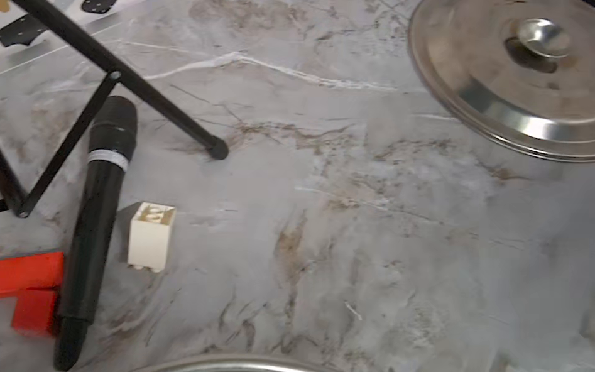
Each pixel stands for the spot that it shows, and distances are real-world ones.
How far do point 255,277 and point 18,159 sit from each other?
25.4 centimetres

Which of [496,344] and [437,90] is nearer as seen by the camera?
[496,344]

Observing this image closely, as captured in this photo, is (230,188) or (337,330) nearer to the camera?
(337,330)

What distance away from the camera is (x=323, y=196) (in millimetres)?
424

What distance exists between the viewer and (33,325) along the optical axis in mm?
271

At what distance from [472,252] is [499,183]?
0.272ft

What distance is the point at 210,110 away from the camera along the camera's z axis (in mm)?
443

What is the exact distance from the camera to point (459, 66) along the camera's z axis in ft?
1.773

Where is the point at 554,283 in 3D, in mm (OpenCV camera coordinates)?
(212, 81, 440)

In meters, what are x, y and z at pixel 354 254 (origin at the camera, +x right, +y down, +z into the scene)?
(0.045, 0.058, 0.402)

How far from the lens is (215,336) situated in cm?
33.3

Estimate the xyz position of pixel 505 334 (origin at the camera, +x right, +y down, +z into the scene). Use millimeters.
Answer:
(162, 116, 402)

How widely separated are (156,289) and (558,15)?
55.0 cm

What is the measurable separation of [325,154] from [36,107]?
305 millimetres

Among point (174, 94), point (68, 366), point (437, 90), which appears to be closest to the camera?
point (68, 366)

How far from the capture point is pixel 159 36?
479mm

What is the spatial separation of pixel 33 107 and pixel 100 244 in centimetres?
18.9

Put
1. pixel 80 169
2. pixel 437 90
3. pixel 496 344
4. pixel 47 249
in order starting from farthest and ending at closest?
1. pixel 437 90
2. pixel 496 344
3. pixel 80 169
4. pixel 47 249

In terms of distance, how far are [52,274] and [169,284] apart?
9.7 centimetres

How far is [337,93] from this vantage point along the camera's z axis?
494mm

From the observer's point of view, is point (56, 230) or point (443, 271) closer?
point (56, 230)

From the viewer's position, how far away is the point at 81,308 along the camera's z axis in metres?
0.287

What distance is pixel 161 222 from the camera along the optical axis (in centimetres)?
33.6
